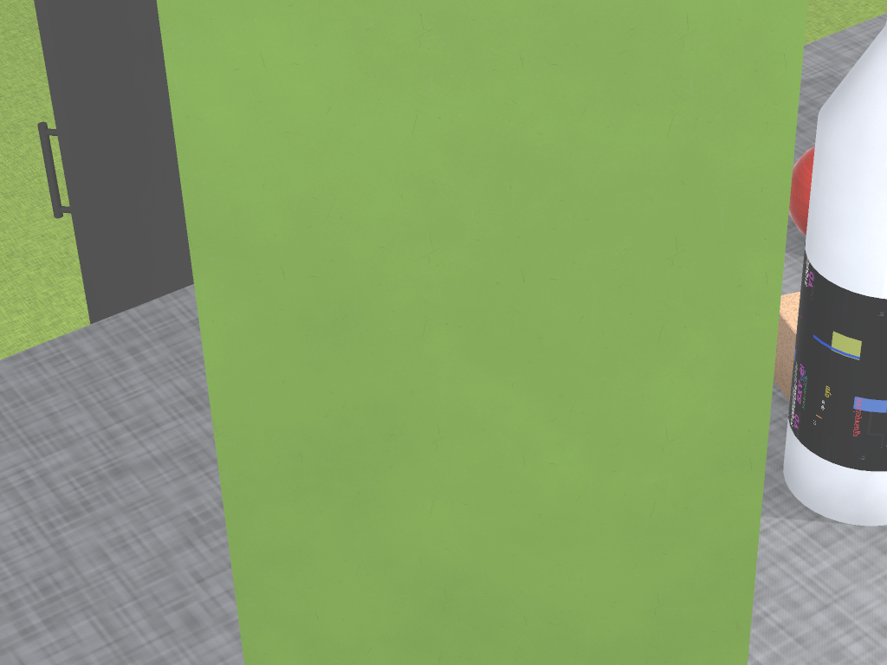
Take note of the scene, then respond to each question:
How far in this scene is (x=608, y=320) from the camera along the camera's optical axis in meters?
0.688

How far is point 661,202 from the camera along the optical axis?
656 millimetres

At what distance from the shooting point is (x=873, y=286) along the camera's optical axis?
96.7 centimetres

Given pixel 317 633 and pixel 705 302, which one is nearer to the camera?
pixel 705 302

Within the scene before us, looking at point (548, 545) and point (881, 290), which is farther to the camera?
point (881, 290)

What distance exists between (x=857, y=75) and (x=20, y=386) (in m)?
0.555

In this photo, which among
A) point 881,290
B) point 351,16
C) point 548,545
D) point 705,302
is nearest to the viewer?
point 351,16

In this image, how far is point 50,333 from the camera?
2635 millimetres

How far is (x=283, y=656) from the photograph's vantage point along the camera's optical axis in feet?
2.630

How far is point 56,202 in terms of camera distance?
2.253 meters

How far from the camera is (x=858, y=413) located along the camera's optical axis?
40.00 inches

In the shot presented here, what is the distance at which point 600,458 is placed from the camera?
72.6 cm

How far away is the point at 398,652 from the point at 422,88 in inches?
10.60

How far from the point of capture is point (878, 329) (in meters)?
0.981

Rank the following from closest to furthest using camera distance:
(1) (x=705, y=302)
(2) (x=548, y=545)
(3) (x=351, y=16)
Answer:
(3) (x=351, y=16), (1) (x=705, y=302), (2) (x=548, y=545)

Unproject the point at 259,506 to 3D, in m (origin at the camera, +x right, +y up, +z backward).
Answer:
(-0.073, -0.069, -0.752)

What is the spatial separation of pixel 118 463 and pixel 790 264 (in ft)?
1.528

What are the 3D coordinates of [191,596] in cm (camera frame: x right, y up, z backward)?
(-13.7, -14.3, -103.2)

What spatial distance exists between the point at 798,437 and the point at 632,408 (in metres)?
0.372

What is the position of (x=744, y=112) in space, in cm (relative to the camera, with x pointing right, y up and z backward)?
(10.0, 7.4, -63.3)

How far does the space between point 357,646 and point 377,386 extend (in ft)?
0.457

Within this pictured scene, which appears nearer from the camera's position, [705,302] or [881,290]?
[705,302]

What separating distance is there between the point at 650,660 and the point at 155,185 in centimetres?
177.7
